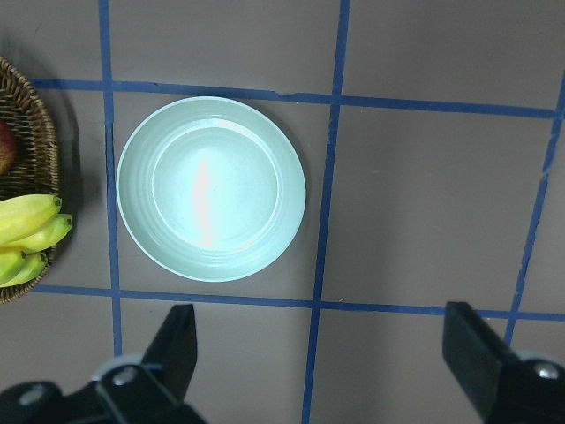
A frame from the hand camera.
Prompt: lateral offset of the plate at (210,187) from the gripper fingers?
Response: left 10.4 centimeters

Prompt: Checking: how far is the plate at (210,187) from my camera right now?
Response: 44.8 centimeters

